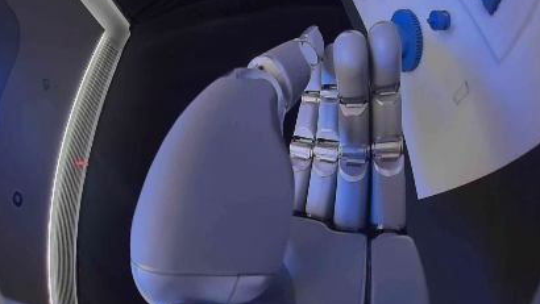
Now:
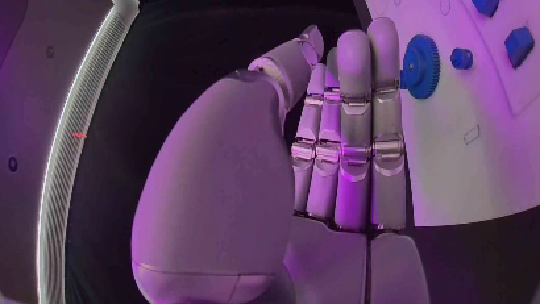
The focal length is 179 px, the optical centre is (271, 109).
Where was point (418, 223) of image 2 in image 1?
[420, 195]
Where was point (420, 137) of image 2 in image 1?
[412, 110]
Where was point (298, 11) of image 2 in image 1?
[285, 11]
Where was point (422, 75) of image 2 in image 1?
[406, 48]
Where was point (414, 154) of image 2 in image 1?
[408, 129]
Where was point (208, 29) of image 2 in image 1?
[199, 42]
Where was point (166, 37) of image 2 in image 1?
[159, 55]
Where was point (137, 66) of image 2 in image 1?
[133, 88]
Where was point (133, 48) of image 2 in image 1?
[127, 70]
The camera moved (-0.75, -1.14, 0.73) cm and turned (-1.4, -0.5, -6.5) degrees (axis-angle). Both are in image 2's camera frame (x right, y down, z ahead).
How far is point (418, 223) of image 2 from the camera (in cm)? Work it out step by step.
In image 1: (420, 195)
Lens distortion: too large to triangulate
Depth ≈ 16.8 cm
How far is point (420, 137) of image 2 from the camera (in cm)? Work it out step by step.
In image 1: (412, 110)
Lens distortion: too large to triangulate
Depth ≈ 18.0 cm
